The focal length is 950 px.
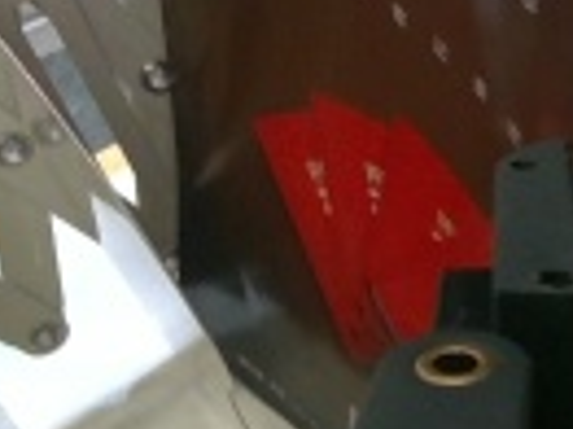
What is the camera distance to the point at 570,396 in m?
0.077

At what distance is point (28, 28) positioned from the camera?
0.241m

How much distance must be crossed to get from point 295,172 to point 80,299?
130mm

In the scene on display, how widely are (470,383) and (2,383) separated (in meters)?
0.261

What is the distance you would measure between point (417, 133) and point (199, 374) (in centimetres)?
15.3

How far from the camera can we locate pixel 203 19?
0.230 meters

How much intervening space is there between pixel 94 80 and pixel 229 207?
0.145ft

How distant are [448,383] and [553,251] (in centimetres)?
1.9

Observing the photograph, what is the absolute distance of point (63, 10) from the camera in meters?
0.241

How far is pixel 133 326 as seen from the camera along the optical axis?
32.1 centimetres

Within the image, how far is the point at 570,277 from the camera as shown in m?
0.079

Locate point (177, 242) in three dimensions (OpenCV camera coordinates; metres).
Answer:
(-0.029, 0.008, 0.289)

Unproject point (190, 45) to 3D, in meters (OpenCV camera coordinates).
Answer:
(-0.021, -0.040, 0.242)

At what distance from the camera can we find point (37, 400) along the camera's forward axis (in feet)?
1.021

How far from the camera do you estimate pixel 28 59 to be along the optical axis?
243 mm

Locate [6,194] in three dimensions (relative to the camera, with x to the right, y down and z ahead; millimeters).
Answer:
(-67, -5, 265)

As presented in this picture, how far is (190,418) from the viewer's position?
0.294m
